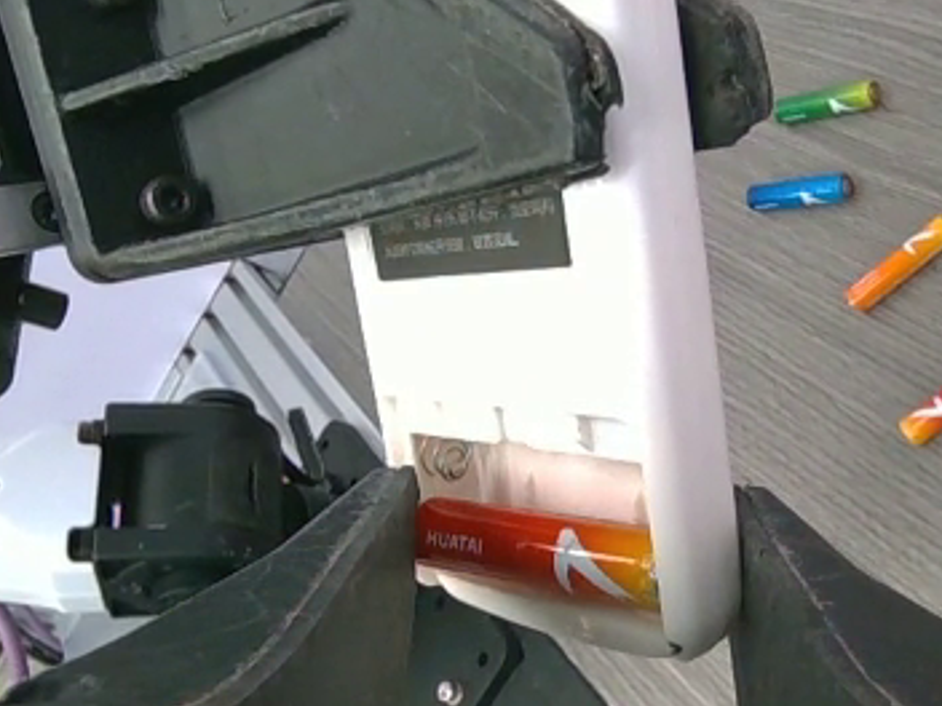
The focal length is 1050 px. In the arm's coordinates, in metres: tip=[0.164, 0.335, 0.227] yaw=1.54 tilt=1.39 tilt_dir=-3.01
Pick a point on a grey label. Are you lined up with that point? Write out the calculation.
Grey label: pixel (512, 231)
Where the gripper would land, going straight down: (570, 505)
Error right in the image ~ 0.018 m, after correcting for the viewing angle (in raw pixels, the point is left of the landing spot)
Error up in the image ~ 0.023 m
Image right, in the arm's axes = (cos(yaw), sin(yaw)) = (cos(1.54), sin(1.54)) = (0.031, 1.000)
Image up, in the arm's axes = (-sin(yaw), cos(yaw)) = (-1.000, 0.031)
Move = error right * image right + error up * image up = 0.018 * (0.031, 1.000) + 0.023 * (-1.000, 0.031) = (-0.022, 0.019) m
Goal = tip + move = (0.164, 0.335) + (-0.022, 0.019) = (0.142, 0.354) m
Length of the move = sqrt((-0.022)**2 + 0.019**2) = 0.029 m
Lined up (within 0.02 m)? 0.029 >= 0.02, so no
